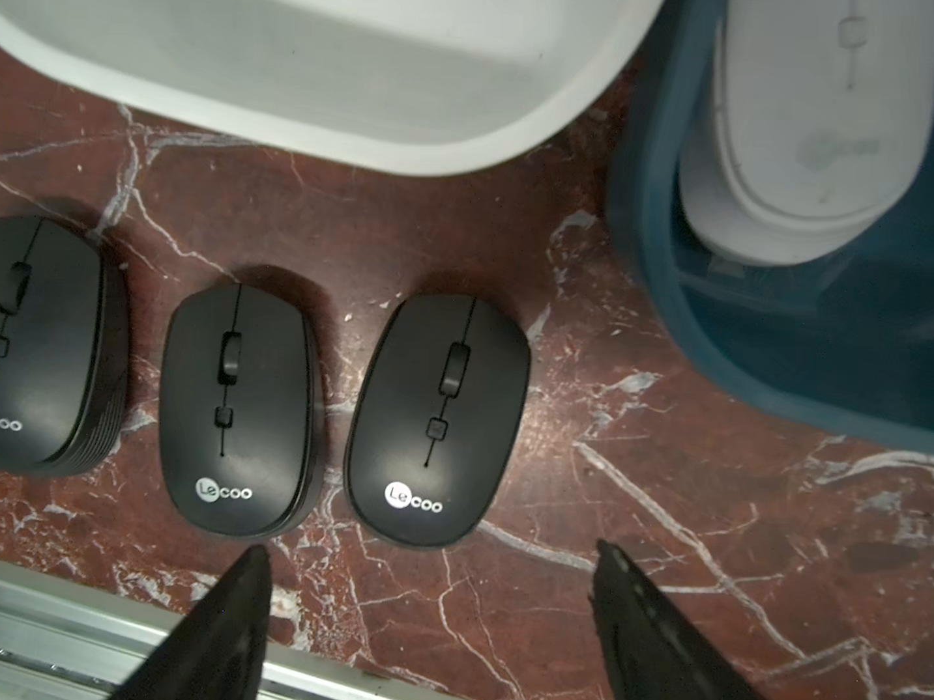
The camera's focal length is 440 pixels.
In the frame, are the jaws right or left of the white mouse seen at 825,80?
left
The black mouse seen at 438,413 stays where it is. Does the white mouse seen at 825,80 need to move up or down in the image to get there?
down
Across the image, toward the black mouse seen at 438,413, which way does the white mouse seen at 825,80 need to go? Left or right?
left
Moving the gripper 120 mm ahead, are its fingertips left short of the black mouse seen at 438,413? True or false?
false
